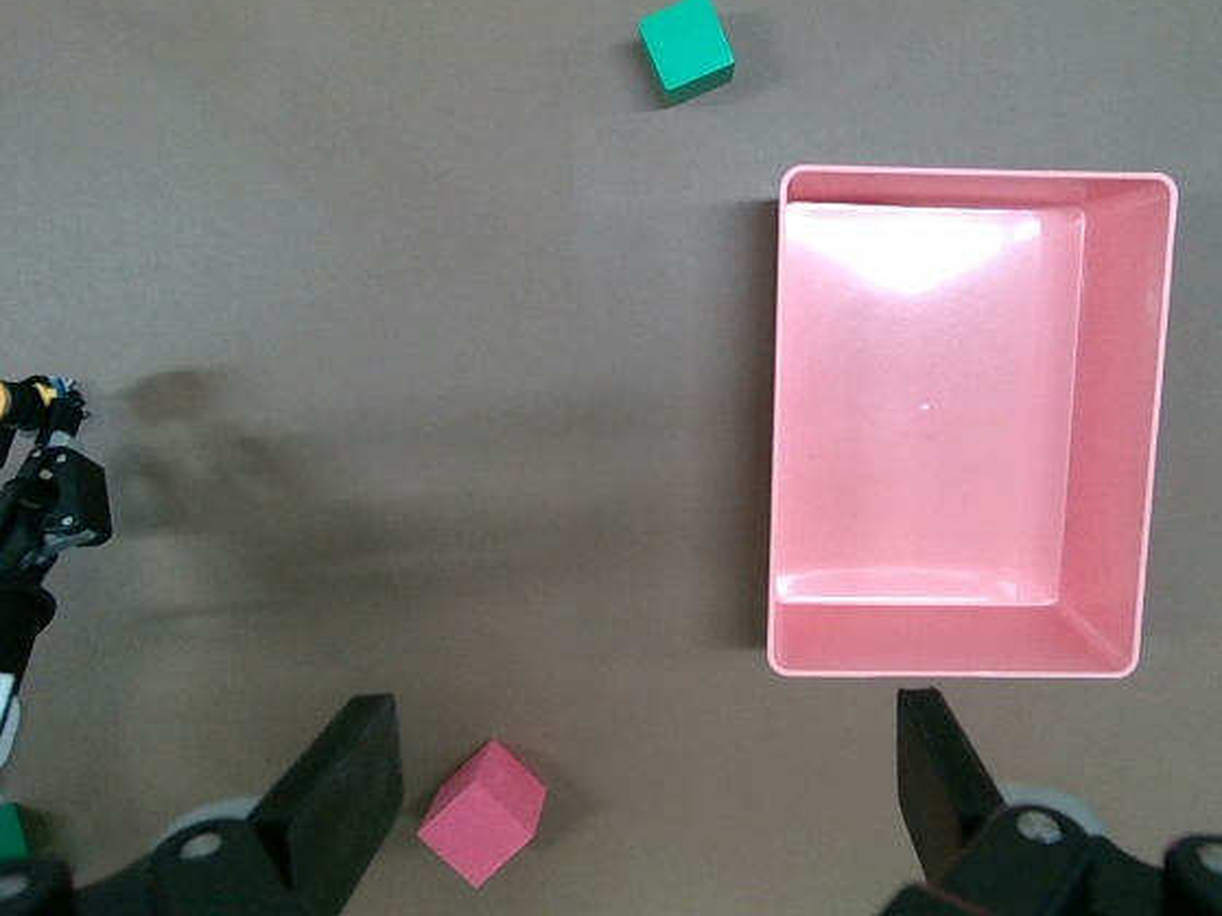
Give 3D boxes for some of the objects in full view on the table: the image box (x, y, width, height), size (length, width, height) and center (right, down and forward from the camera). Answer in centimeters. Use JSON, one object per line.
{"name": "pink plastic bin", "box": [769, 166, 407, 512], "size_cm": [33.1, 23.8, 8.6], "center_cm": [23.4, -2.4, 56.2]}

